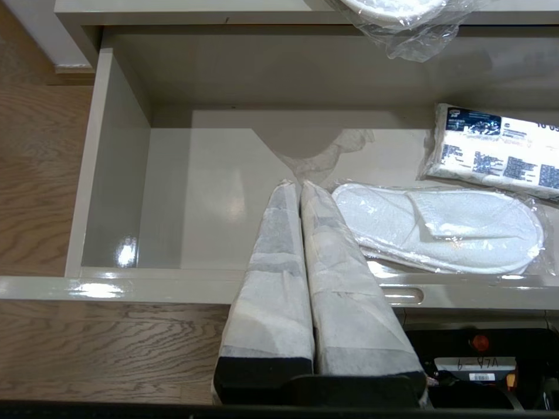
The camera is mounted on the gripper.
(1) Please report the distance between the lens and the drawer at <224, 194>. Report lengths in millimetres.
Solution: I'd estimate 538 millimetres.
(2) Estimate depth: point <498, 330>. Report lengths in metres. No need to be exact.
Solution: 0.62 metres, roughly.
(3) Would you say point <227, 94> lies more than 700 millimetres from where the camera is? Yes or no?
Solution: no
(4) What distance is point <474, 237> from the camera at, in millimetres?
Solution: Somewhere near 477 millimetres.
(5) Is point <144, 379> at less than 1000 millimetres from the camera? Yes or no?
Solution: yes
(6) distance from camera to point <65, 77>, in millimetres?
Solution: I'd estimate 1033 millimetres.
